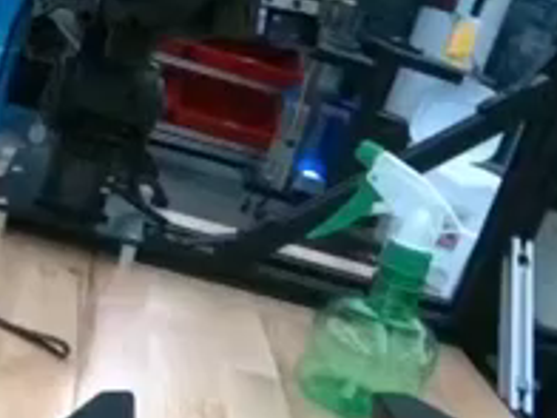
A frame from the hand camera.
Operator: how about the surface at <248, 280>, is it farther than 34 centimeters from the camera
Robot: yep
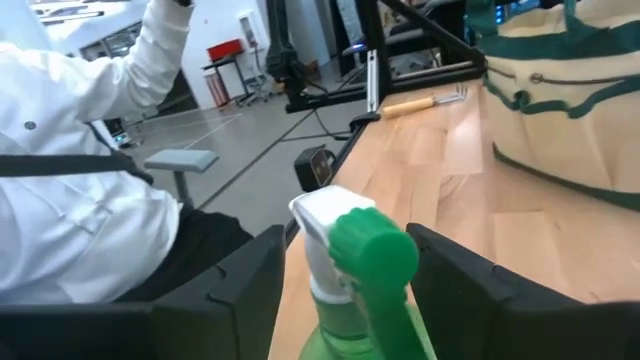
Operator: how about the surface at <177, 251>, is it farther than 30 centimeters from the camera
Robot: yep
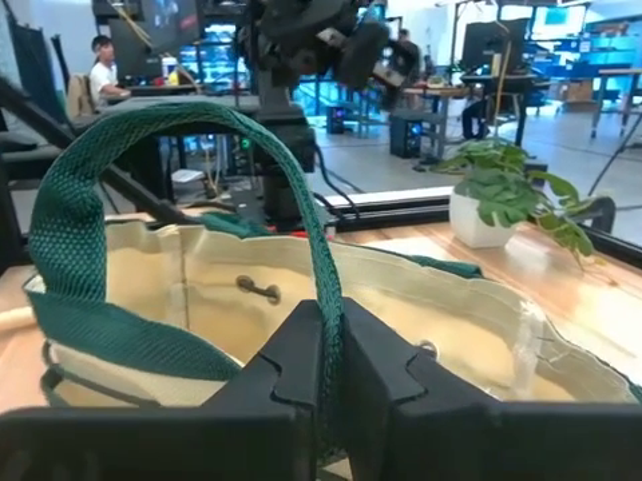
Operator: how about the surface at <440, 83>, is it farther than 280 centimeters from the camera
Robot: yep
